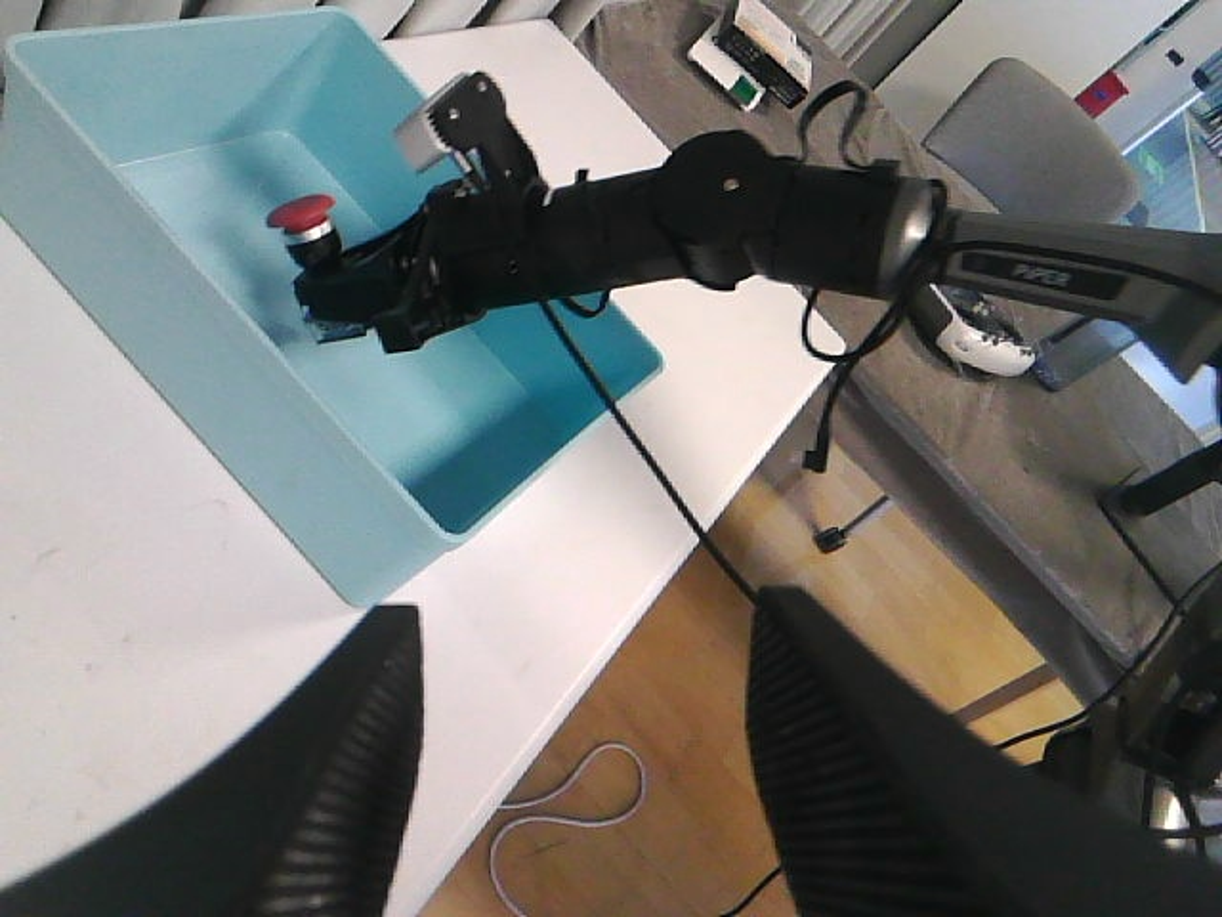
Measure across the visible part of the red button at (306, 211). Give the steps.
True span ≈ 3.5 cm
Edges: (273, 227), (334, 200)
Span in pixels = √((334 − 273)² + (227 − 200)²) = 67 px
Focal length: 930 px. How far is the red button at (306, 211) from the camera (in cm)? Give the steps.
Depth = focal length × true span ÷ span in pixels = 930 × 3.5 ÷ 67 = 48.6 cm
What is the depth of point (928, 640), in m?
2.14
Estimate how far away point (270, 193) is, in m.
0.62
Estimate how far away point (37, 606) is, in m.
0.41
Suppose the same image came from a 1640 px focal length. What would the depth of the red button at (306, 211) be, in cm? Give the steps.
Depth = focal length × true span ÷ span in pixels = 1640 × 3.5 ÷ 67 = 85.7 cm
